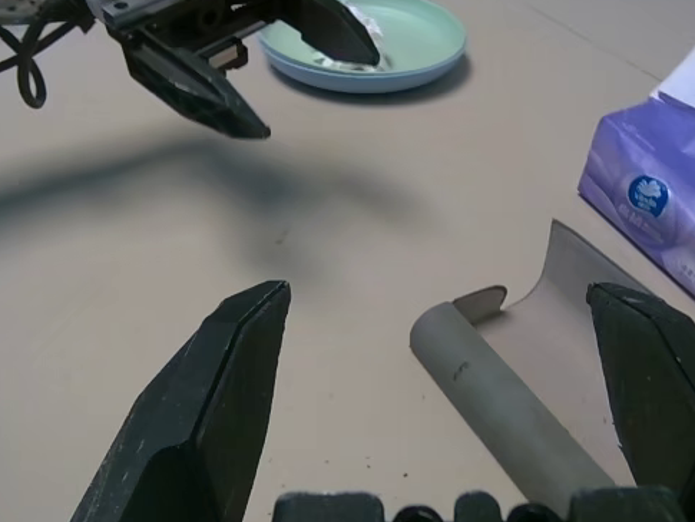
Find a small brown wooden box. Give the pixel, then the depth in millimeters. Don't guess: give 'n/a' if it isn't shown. n/a
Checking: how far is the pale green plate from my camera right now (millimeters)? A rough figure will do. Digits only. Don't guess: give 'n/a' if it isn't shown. 524
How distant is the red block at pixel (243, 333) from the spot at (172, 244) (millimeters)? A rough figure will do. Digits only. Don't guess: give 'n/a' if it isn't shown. n/a
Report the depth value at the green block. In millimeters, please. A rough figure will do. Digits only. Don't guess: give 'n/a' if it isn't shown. n/a
